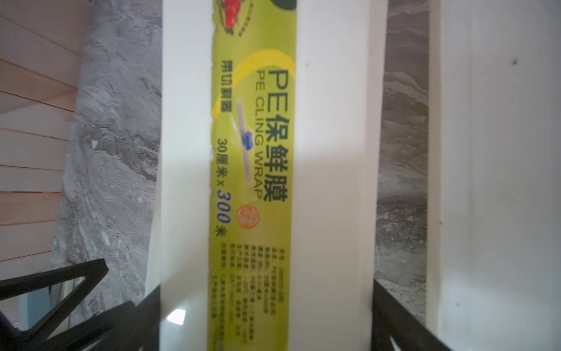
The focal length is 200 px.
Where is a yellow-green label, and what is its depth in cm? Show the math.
Position in the image: (254, 48)
Endpoints: (211, 174), (291, 176)
Span in the image = √((291 - 211)² + (176 - 174)²) = 80 px
True span ≈ 2.8 cm
Distance = focal length · true span / span in the image = 200 · 2.8 / 80 = 7.0 cm
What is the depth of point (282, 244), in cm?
6.6
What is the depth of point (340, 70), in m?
0.063
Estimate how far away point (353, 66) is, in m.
0.062
